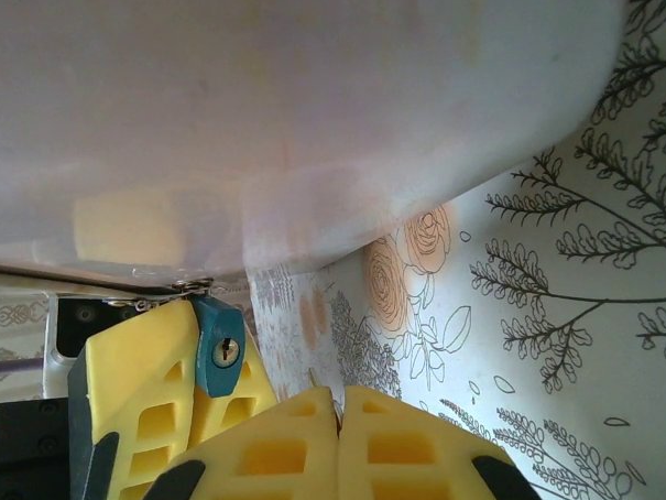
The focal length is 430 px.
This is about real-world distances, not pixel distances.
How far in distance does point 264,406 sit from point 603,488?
0.307ft

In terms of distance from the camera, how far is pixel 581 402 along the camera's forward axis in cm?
8.0

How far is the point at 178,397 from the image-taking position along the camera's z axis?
120 mm

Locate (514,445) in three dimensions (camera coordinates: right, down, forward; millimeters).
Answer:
(43, 46, 101)

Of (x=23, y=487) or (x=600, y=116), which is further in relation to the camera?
(x=23, y=487)

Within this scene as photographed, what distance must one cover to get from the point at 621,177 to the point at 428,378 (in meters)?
0.089

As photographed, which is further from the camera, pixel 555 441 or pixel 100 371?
pixel 100 371

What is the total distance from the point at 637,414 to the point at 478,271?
4.4cm

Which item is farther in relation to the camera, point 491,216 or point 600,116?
point 491,216

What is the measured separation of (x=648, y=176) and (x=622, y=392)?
0.036 metres

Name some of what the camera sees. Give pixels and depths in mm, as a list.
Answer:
- teal-blue padlock (215, 355): 119 mm
- key (312, 373): 306 mm

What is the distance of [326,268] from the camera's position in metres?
0.236

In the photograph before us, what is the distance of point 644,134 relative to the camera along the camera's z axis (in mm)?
63

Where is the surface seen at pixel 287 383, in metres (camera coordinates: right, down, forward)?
(-0.044, 0.130, 0.419)

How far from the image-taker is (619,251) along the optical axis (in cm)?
6.9

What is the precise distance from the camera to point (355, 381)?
0.214m

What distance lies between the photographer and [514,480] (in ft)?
0.189

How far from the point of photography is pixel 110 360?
0.401 feet
